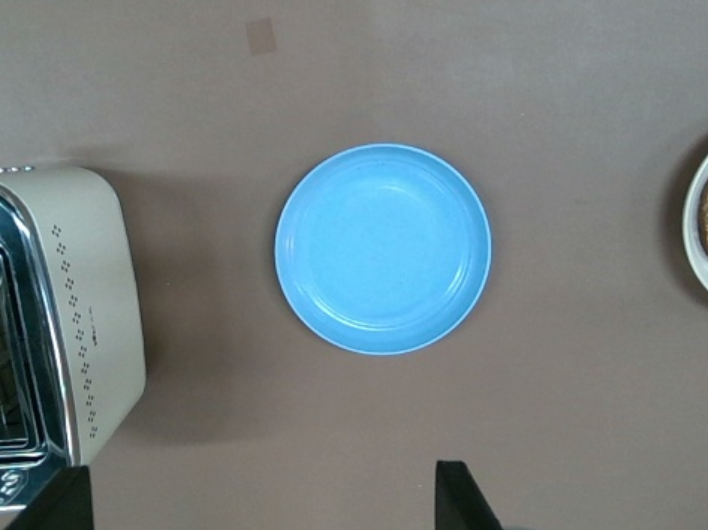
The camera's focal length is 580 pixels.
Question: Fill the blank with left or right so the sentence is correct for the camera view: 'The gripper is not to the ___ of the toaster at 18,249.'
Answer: left

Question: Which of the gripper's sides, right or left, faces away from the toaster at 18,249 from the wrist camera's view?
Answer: right

